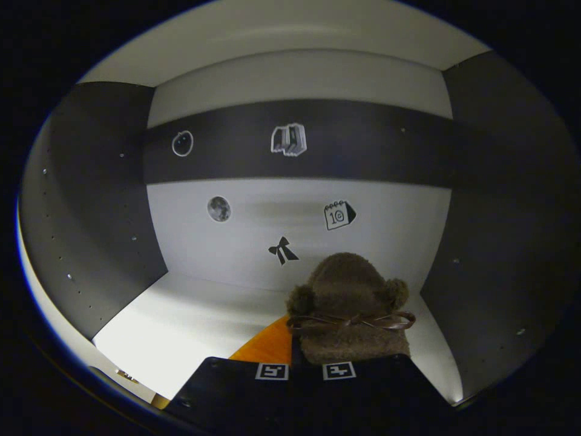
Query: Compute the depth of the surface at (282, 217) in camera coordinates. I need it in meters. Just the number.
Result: 0.253
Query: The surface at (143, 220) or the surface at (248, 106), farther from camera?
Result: surface at (143, 220)
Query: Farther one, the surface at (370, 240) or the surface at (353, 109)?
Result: surface at (370, 240)
